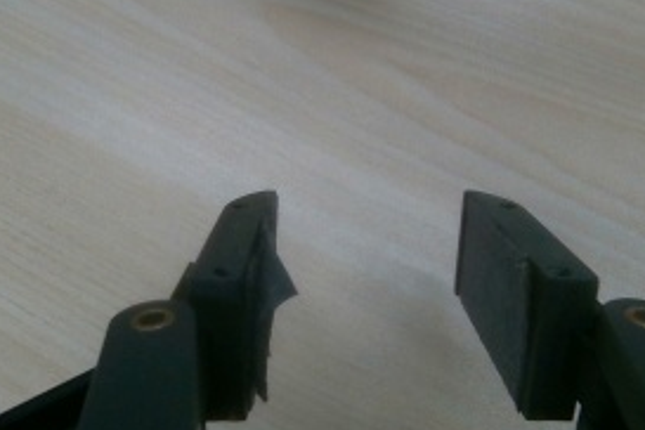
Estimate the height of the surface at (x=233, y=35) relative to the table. approximately 0.0 in
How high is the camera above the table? approximately 5.5 in
